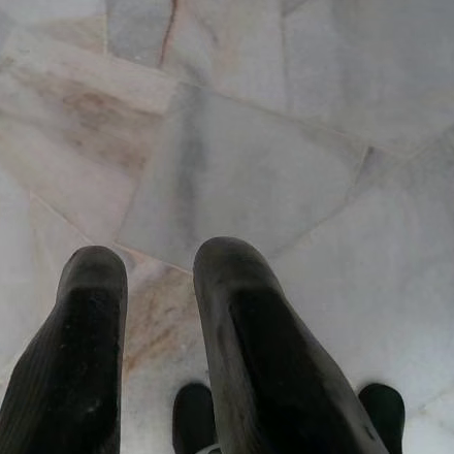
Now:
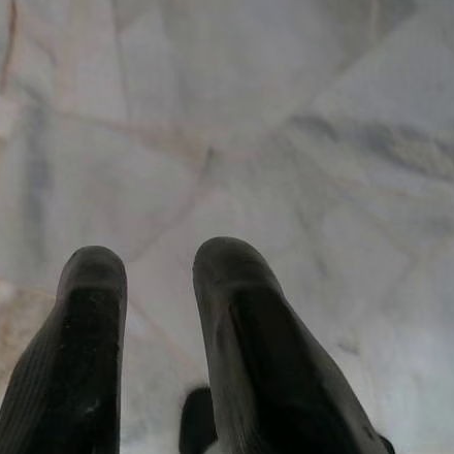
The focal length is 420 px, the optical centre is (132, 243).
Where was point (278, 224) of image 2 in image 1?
[436, 232]
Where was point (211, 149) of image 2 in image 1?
[371, 147]
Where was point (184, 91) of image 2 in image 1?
[346, 85]
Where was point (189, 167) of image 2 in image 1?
[348, 164]
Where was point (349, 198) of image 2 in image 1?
out of view
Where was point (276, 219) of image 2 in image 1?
[434, 226]
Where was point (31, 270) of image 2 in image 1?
[181, 248]
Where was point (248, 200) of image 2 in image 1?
[406, 204]
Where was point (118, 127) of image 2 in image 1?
[277, 115]
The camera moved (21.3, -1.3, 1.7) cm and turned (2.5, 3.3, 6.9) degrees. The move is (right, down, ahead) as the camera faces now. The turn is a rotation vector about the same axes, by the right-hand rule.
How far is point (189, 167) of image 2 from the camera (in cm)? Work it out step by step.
Match in image 1: (348, 164)
Lens distortion: small
Corrected for the turn = (348, 164) rotated by (-2.5, -3.3, -6.9) degrees = (307, 162)
Disparity in x = 307 - 189 = 118 px
Pixels from centre = 307 - 132 = 175 px
Depth = (focal length * move right - pixels from centre * move ahead) / disparity = (420 * 21.3 - 175 * 1.7) / 118 = (8946 - 297.5) / 118 = 8648.5 / 118 = 73.3 cm
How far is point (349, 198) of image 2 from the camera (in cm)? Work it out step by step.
Match in image 1: out of view, so can't triangulate
Depth ~ 69.8 cm
